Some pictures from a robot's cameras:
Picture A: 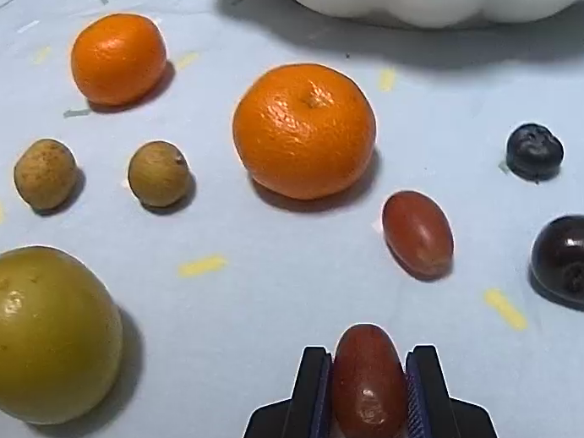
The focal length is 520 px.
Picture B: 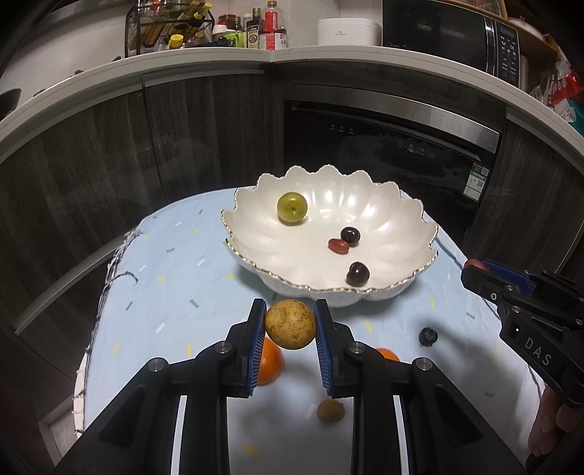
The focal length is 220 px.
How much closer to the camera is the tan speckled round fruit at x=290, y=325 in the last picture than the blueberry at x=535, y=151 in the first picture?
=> 3.0 inches
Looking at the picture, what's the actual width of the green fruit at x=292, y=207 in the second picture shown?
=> about 1.9 inches
